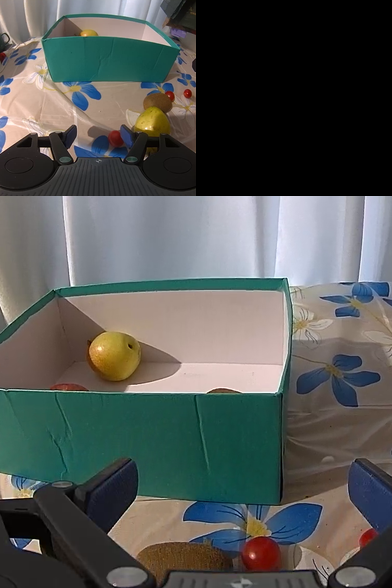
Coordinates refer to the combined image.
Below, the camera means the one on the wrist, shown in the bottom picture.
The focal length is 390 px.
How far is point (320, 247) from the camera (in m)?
0.625
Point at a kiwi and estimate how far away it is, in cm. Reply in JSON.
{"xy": [183, 557], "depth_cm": 22.5}
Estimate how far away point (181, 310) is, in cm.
43.3
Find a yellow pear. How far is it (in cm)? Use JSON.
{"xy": [115, 355], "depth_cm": 41.6}
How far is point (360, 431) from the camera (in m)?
0.358
